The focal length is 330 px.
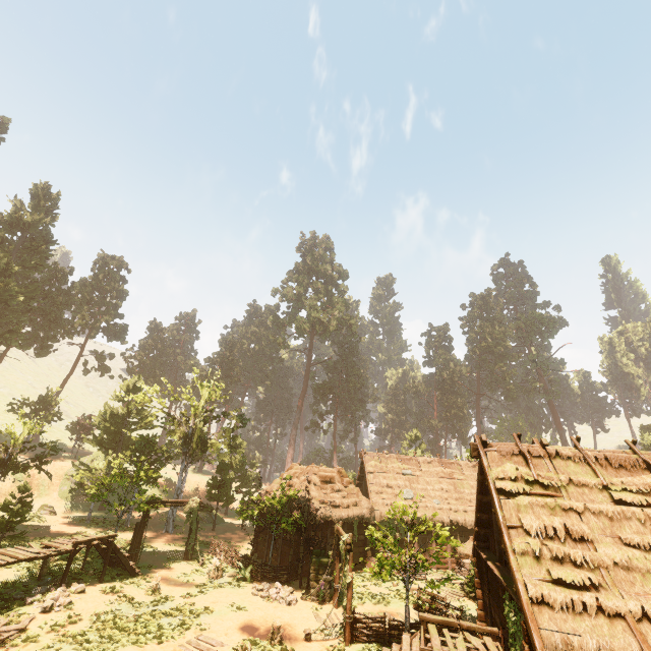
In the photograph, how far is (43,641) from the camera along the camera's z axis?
11.4 meters

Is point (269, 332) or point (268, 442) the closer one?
point (268, 442)

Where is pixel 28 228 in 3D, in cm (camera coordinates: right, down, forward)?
(-3852, -1262, 4228)

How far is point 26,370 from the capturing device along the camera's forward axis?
79000mm

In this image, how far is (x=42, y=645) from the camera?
1117 centimetres

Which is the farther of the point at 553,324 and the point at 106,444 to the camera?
the point at 553,324

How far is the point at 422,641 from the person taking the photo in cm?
923

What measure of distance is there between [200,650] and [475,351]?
62.3 metres

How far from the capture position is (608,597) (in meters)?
7.62

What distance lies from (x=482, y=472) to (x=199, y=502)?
19474 mm

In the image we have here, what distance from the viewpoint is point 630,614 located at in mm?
7348

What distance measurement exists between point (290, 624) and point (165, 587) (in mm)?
7482

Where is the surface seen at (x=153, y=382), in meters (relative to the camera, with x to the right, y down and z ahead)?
(-31.32, 10.44, 59.12)

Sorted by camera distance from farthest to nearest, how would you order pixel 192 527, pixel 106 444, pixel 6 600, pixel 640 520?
pixel 106 444
pixel 192 527
pixel 6 600
pixel 640 520

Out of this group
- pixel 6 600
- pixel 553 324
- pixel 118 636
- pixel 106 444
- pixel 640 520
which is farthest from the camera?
pixel 553 324

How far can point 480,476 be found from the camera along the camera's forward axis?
12852mm

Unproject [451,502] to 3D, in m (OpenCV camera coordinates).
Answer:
(10.19, 14.39, 26.39)

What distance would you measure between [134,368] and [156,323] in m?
10.3

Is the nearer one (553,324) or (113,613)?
(113,613)

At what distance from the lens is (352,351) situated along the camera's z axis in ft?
217

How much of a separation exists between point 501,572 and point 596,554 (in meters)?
3.39

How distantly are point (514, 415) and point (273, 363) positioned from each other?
2290 inches

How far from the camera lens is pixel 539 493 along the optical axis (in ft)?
34.3
